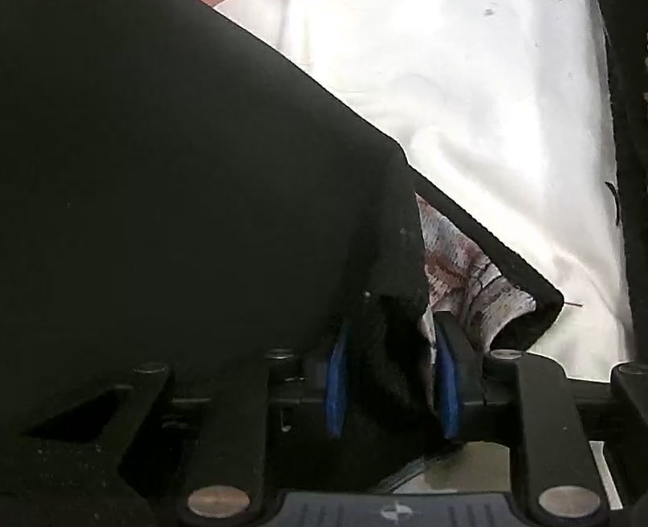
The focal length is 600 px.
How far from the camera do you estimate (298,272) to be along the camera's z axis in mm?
175

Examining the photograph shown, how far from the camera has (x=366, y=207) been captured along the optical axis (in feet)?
0.579

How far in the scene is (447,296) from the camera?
0.147 metres

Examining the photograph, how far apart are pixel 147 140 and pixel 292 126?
0.064 metres

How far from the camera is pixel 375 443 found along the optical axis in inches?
5.34

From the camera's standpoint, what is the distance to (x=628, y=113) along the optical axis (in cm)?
16.0

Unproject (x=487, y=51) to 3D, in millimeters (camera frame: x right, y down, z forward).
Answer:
(61, -79, 209)

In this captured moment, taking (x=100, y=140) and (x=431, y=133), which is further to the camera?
(x=100, y=140)

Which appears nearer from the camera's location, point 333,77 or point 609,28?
point 609,28

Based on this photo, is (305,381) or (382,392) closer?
(305,381)

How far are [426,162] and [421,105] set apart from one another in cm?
3.1

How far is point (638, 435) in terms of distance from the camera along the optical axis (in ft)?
0.236

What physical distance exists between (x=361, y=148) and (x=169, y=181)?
0.240ft

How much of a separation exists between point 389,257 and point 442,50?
102mm

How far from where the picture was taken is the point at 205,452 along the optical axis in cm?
7.3

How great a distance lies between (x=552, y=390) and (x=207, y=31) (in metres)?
0.213

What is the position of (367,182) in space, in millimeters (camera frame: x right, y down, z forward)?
(13, -25, 181)

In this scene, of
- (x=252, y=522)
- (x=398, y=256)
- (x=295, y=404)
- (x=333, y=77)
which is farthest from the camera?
(x=333, y=77)

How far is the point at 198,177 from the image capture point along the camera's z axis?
206 millimetres

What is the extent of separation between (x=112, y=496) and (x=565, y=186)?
157 mm

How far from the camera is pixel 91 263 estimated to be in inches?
8.19

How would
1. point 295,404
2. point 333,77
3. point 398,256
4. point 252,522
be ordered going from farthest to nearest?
1. point 333,77
2. point 398,256
3. point 295,404
4. point 252,522

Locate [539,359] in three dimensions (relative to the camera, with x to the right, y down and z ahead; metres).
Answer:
(0.035, 0.017, 0.095)
